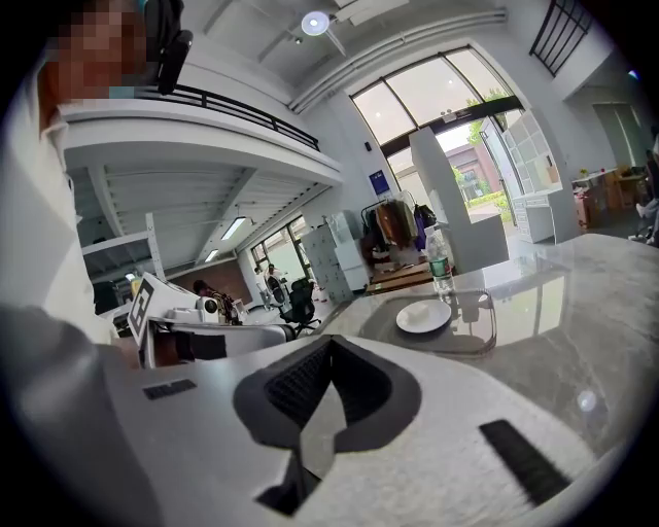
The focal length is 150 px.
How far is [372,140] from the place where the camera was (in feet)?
9.095

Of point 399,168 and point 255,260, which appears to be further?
point 255,260

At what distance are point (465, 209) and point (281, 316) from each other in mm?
3031

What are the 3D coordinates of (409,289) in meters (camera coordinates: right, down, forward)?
(0.325, 0.136, 0.610)

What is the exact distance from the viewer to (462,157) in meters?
2.430

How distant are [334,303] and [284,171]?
2.883 m

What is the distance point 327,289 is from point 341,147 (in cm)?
334.4

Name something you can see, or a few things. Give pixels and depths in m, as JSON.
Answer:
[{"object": "plate", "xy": [424, 316], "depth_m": 0.386}]

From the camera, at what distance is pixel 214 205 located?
2.466m

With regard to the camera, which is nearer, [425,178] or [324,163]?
[425,178]

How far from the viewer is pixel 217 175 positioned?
1.811 metres

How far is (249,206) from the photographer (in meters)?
3.208

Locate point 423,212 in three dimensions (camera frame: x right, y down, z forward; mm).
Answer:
(1596, -787, 2432)

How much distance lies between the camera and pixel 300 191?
3638 millimetres

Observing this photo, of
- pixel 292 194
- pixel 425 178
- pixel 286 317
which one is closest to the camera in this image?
pixel 425 178

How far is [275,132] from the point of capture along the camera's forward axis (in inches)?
67.53

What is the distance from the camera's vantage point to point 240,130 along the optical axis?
4.203 ft

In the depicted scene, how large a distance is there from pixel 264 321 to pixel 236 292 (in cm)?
223.9
